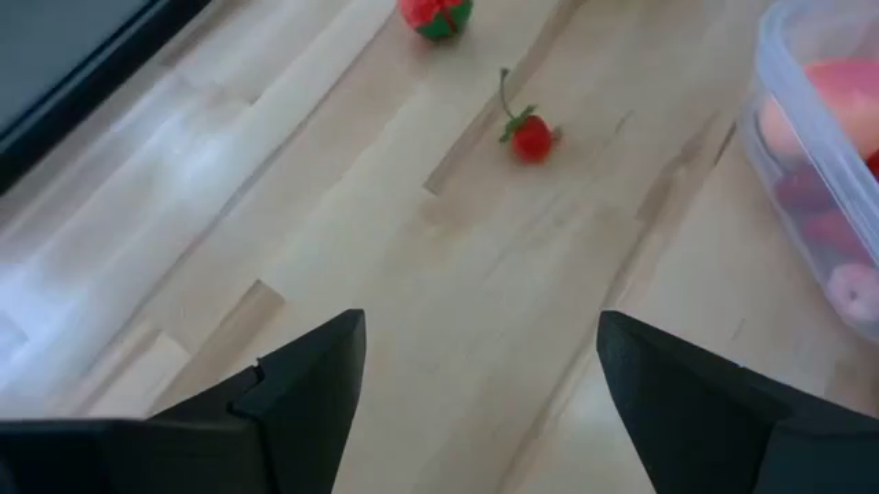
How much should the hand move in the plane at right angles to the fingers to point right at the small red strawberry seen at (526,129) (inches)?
right by 1.4 inches; up by 1.4 inches
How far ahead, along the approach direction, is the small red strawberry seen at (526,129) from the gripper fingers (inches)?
roughly 6.3 inches
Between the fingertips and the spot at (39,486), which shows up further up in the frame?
the fingertips
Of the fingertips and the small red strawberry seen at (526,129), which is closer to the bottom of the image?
the fingertips
